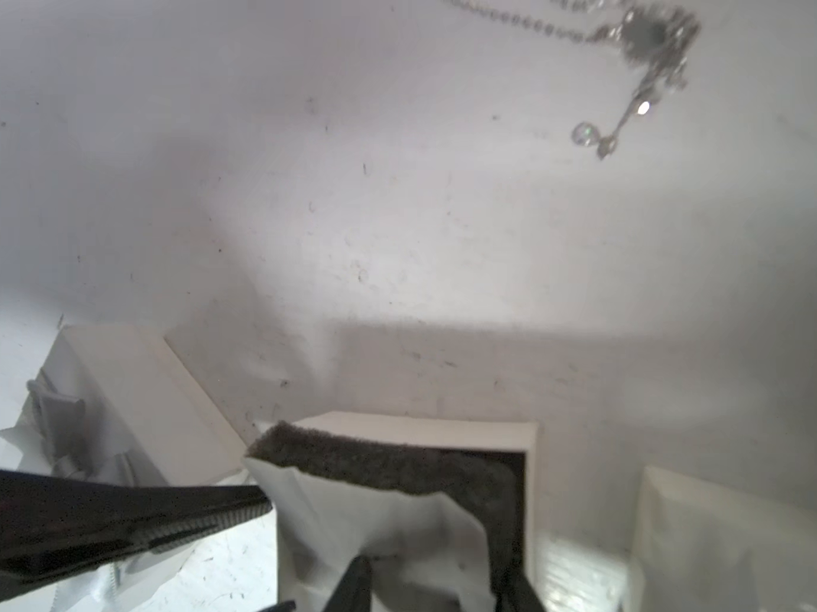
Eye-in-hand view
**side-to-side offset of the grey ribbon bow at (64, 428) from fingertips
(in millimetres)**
122 mm to the left

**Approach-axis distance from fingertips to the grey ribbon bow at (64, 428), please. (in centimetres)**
about 4.3 cm

